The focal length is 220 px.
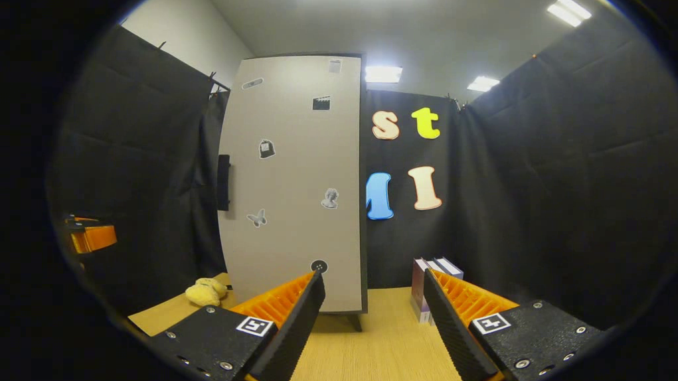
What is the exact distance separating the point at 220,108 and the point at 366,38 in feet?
6.274

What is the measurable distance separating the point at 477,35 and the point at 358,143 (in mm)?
2512

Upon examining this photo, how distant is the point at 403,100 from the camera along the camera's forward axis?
4.613 ft

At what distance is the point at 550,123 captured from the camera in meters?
0.500

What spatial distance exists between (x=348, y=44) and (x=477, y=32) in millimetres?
1550

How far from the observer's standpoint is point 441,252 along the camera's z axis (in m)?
1.079

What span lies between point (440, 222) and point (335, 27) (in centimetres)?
238.4

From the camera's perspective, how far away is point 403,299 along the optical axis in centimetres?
66.8

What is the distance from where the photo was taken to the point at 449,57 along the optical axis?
1986mm

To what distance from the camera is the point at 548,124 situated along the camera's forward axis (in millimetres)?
513

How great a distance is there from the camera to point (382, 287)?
106.2cm

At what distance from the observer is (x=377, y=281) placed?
107.0cm

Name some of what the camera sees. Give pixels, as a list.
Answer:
- door [295,186]
- yellow soft toy [206,292]
- books [419,285]

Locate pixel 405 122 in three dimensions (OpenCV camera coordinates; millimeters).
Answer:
(445, -528, 1335)

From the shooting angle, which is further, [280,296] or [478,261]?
[478,261]

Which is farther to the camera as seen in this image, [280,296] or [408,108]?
[408,108]

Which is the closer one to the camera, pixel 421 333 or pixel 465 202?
pixel 421 333

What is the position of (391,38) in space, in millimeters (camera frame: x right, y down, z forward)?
(526, -2003, 1823)
